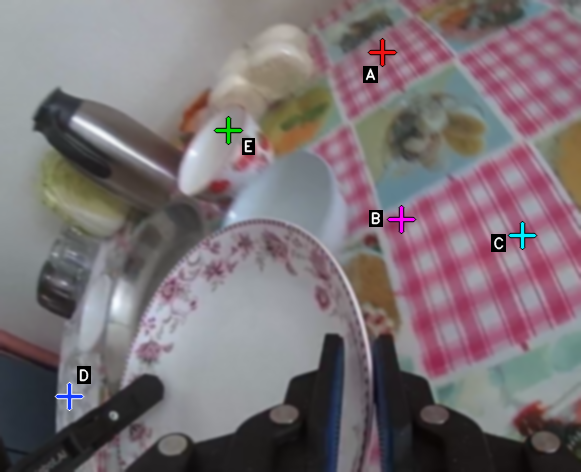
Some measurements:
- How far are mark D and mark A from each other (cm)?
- 83.3 cm.
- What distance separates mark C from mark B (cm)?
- 9.0 cm.
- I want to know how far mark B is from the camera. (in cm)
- 25.3 cm.
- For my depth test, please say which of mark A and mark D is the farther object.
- Mark D.
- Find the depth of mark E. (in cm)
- 40.9 cm.
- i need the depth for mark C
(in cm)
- 18.6 cm.
